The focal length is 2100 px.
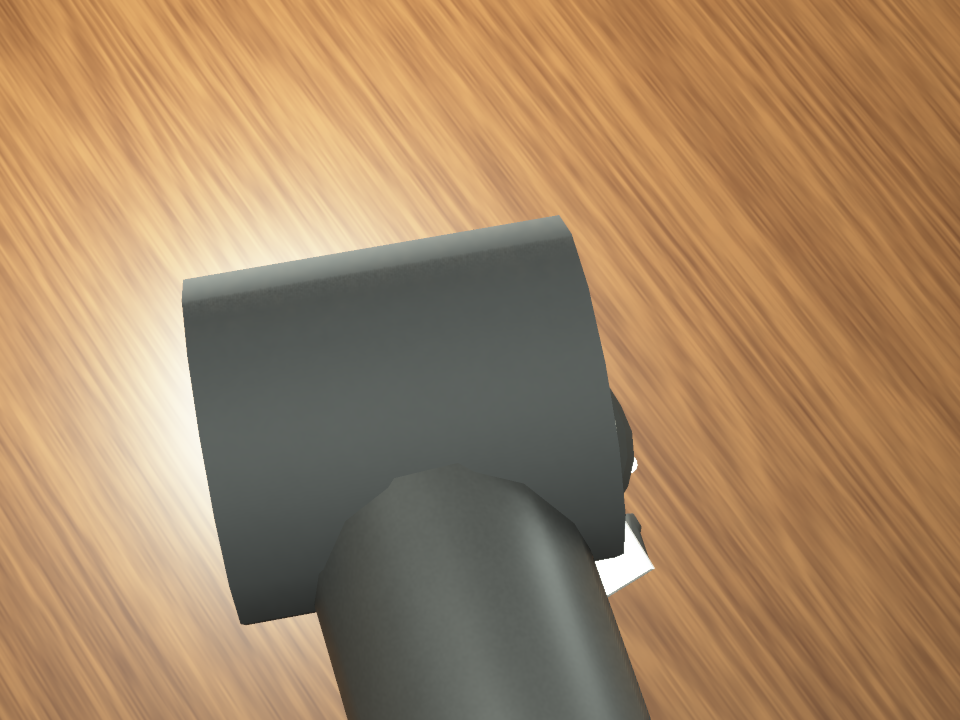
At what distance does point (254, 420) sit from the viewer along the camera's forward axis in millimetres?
336

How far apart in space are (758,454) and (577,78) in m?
0.204

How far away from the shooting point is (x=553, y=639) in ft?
1.079

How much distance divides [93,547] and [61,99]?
0.222m

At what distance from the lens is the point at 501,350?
341mm

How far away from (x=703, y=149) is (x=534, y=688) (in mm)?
687

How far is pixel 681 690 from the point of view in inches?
35.14

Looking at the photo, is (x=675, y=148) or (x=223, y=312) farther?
(x=675, y=148)

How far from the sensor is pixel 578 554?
344mm

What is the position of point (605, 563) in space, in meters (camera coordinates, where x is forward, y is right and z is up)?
(0.533, 0.032, -0.052)

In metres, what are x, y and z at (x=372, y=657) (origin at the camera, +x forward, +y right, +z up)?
(0.333, -0.017, -0.047)

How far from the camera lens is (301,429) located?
337 millimetres

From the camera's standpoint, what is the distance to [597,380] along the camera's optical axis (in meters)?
0.340

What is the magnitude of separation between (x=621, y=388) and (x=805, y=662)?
0.479ft

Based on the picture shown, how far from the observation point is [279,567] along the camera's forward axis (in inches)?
13.52

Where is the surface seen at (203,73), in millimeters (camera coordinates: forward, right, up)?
(1001, -132, 137)

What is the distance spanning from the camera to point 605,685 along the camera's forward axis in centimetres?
33.0

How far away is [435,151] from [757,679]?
28.7 cm

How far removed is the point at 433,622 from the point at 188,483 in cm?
61.0

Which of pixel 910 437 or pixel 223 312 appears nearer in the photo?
pixel 223 312

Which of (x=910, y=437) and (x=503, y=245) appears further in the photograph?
(x=910, y=437)
